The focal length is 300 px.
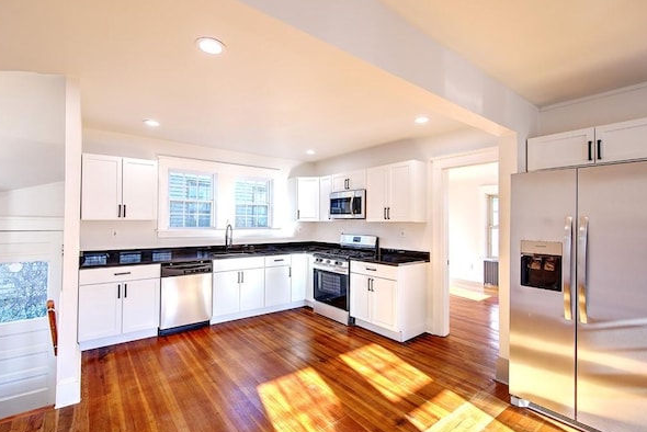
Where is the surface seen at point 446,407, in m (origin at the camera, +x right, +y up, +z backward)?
(0.94, -1.47, -2.31)

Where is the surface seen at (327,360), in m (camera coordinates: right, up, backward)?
(0.04, -1.49, -3.09)

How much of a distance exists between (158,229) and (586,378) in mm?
4675

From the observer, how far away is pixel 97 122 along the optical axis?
338 cm

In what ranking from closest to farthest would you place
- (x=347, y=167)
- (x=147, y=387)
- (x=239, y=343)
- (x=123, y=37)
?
(x=123, y=37), (x=147, y=387), (x=239, y=343), (x=347, y=167)

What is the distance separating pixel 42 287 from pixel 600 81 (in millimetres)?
6447

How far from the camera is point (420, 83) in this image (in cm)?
175

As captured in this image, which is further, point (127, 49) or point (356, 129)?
point (356, 129)

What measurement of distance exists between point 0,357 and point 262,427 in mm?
3926

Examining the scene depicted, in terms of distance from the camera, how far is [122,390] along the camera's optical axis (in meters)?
2.47

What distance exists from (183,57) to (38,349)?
4.46 metres

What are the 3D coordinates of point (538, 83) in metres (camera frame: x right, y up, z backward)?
(1.72, 1.05, -2.41)

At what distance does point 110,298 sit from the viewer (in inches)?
132

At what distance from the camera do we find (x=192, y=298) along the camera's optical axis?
386cm

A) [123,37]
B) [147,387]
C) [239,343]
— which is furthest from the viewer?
[239,343]

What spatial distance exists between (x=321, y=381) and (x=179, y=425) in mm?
1164

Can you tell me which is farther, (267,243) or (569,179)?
(267,243)

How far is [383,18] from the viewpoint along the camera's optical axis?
1.55 meters

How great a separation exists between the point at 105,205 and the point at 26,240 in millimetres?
1241

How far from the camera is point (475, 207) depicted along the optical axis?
22.8ft

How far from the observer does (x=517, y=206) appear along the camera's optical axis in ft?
7.75

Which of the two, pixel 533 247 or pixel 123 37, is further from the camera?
pixel 533 247

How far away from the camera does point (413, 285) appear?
3.71 meters
